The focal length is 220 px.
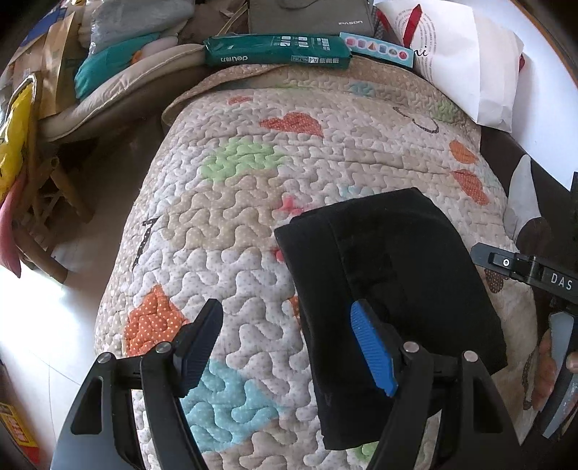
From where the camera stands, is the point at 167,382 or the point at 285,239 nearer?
the point at 167,382

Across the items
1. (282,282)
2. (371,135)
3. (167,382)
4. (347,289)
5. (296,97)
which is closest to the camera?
(167,382)

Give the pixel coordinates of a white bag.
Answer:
(466, 61)

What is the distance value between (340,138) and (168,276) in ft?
0.936

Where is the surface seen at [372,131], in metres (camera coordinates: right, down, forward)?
(0.143, -0.186, 0.317)

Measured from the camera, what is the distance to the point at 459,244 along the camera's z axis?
149 millimetres

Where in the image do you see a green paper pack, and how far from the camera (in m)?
(278, 54), 0.346 m

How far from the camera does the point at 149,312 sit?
160 mm

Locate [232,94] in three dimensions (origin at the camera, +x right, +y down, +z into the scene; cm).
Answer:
(-10.8, -29.0, 35.7)

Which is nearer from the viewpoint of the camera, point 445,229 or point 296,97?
point 445,229

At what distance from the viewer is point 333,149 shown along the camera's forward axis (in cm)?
28.0

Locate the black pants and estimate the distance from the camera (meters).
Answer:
(390, 267), 0.146 meters

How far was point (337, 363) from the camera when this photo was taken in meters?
0.119

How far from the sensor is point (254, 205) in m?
0.217

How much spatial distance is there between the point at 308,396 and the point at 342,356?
50 mm

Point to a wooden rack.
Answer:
(47, 202)

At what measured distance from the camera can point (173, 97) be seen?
1.225ft

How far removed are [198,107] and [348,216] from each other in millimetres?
354

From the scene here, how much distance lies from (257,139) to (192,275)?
0.198 metres

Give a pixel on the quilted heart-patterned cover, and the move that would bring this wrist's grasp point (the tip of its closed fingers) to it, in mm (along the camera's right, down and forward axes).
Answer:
(231, 224), offset (-52, -52, 72)

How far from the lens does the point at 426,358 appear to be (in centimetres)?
6.1

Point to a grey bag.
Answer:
(310,16)

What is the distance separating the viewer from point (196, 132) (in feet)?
0.926
